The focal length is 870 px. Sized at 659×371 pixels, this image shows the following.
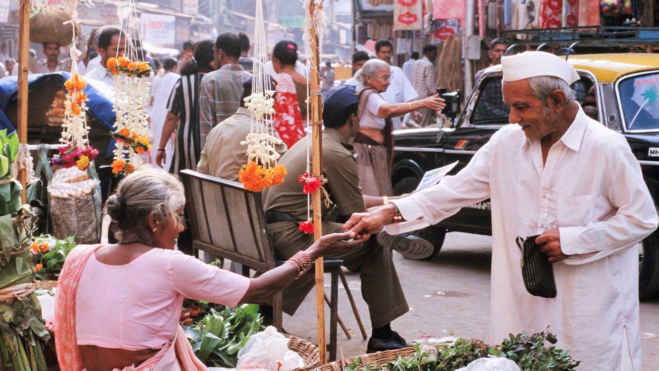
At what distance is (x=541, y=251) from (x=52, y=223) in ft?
13.8

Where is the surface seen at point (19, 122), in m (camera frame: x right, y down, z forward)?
(-1.79, -0.36, 5.01)

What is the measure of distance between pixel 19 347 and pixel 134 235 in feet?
3.52

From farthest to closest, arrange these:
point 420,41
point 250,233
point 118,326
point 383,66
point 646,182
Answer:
point 420,41, point 383,66, point 646,182, point 250,233, point 118,326

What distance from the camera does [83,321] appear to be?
10.4 ft

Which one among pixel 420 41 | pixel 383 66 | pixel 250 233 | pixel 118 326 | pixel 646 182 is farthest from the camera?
pixel 420 41

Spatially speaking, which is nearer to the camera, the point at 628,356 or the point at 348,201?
the point at 628,356

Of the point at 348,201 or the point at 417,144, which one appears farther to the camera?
the point at 417,144

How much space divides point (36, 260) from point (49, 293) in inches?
29.3

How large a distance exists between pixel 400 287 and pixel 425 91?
11.8 metres

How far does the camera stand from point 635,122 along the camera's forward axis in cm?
705

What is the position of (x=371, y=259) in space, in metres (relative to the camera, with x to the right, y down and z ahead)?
(0.28, 0.49, 5.81)

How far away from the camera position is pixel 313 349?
424 centimetres

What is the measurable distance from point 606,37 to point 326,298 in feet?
13.2

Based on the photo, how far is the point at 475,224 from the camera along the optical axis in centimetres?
829

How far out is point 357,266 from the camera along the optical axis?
588 cm

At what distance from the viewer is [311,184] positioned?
372cm

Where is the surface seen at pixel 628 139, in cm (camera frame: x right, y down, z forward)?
(231, -36, 684)

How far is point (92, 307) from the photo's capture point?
3.15 m

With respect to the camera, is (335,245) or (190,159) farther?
(190,159)

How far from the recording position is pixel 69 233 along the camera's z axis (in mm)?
6377

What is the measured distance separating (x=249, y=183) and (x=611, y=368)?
175 cm

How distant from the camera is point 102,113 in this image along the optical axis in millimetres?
7417
